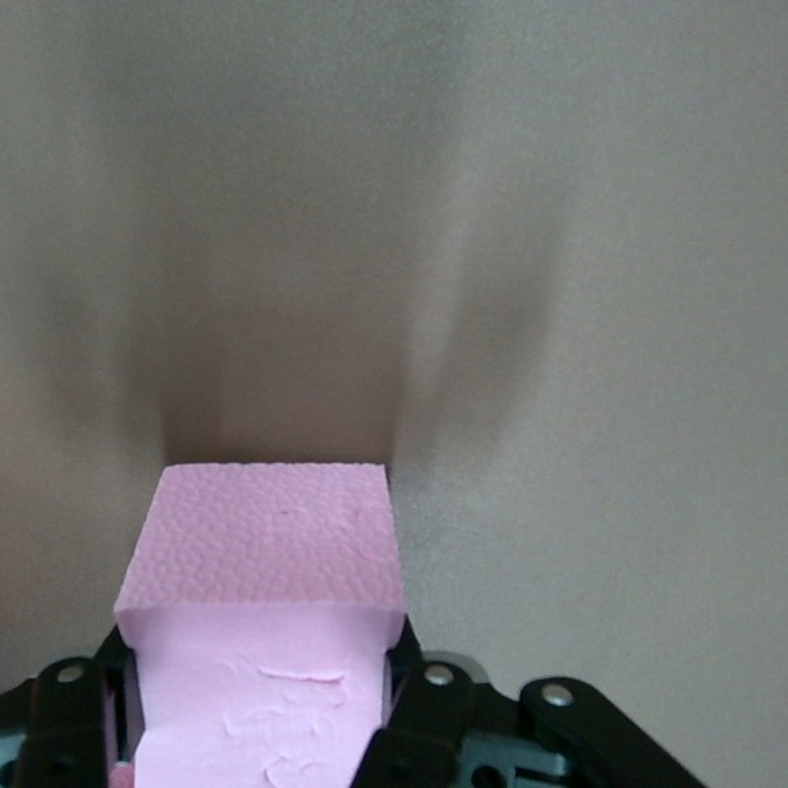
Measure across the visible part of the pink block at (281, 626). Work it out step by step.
Physical size ≈ 5.6 cm
Endpoints: (120, 626), (401, 626)
Apparent size = 401 − 120 = 281 px
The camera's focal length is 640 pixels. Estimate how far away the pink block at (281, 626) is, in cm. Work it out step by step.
Depth = focal length × physical size / apparent size = 640 × 5.6 / 281 = 12.8 cm
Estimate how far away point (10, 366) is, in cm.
17.8
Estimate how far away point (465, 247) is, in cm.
15.7
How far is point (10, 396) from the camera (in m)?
0.181
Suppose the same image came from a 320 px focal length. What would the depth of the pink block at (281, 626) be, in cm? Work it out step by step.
Depth = focal length × physical size / apparent size = 320 × 5.6 / 281 = 6.4 cm
